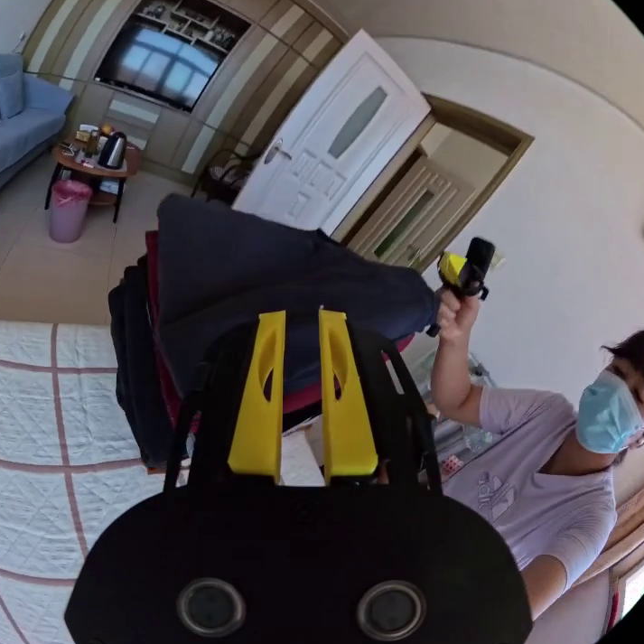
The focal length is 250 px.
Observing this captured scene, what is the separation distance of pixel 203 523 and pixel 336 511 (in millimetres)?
30

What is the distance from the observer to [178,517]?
4.1 centimetres

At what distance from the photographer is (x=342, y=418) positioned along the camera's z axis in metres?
0.075

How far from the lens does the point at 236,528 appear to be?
0.041 metres

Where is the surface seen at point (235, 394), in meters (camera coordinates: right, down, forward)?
(-0.028, 0.024, 0.078)

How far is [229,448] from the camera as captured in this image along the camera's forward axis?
63mm

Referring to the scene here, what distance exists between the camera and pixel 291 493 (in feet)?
0.165

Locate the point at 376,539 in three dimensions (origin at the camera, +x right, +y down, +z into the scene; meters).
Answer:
(0.013, 0.046, 0.042)

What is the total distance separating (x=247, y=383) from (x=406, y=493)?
0.195 feet

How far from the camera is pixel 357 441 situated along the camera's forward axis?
0.228ft

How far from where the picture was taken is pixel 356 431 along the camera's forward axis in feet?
0.236

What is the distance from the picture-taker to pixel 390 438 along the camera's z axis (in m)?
0.070

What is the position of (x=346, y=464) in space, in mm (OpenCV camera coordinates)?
(7, 39, 63)

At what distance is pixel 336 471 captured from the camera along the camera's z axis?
6.2 cm

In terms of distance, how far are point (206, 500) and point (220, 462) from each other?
0.55 inches
